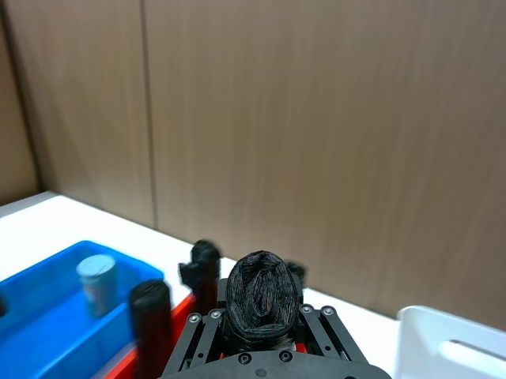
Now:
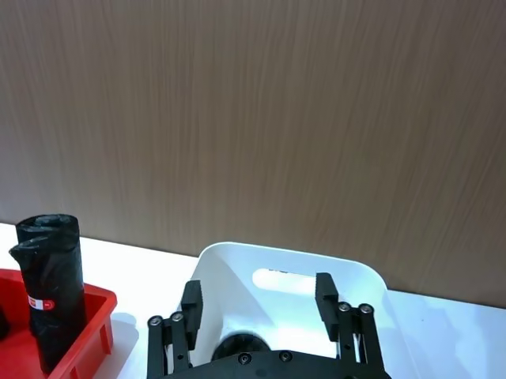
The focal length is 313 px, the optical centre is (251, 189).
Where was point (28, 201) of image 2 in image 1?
[215, 233]
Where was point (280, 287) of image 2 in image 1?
[468, 363]
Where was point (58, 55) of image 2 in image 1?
[274, 124]
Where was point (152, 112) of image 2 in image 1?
[345, 175]
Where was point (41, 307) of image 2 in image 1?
hidden
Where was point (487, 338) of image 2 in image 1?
out of view
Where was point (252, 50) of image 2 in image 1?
[460, 130]
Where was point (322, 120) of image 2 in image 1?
out of view
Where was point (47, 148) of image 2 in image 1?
[243, 193]
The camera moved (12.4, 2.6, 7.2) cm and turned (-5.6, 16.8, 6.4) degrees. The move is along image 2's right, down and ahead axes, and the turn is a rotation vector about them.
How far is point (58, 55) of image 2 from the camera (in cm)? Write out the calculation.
In image 1: (274, 124)
Lens distortion: small
Corrected for the turn = (274, 124) rotated by (5.6, -16.8, -6.4) degrees = (171, 92)
Shift in x = 171 - 58 = 113 px
Pixels from centre = 171 - 251 = -80 px
Depth = (focal length · move right - pixels from centre · move ahead) / shift = (313 · 12.4 - (-80) · 7.2) / 113 = (3881.2 - (-576)) / 113 = 4457.2 / 113 = 39.4 cm
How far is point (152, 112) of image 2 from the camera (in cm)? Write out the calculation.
In image 1: (345, 175)
Lens distortion: small
Corrected for the turn = (345, 175) rotated by (5.6, -16.8, -6.4) degrees = (247, 140)
Shift in x = 247 - 152 = 95 px
Pixels from centre = 247 - 251 = -4 px
Depth = (focal length · move right - pixels from centre · move ahead) / shift = (313 · 12.4 - (-4) · 7.2) / 95 = (3881.2 - (-28.8)) / 95 = 3910 / 95 = 41.2 cm
